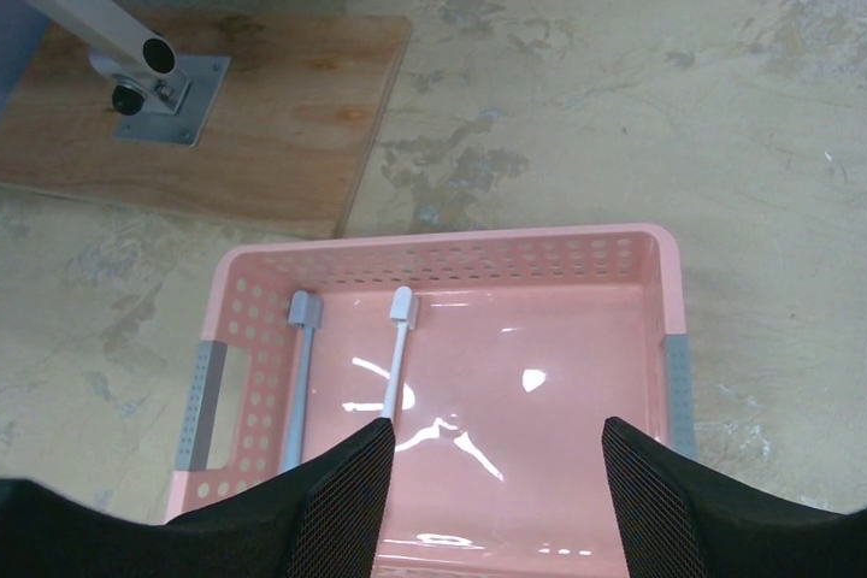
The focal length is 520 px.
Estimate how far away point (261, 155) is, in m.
0.462
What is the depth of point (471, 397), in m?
0.370
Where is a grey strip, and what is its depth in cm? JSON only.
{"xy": [201, 408], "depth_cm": 31.9}
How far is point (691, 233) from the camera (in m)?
0.375
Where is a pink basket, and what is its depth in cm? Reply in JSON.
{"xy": [548, 348], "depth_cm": 36.9}
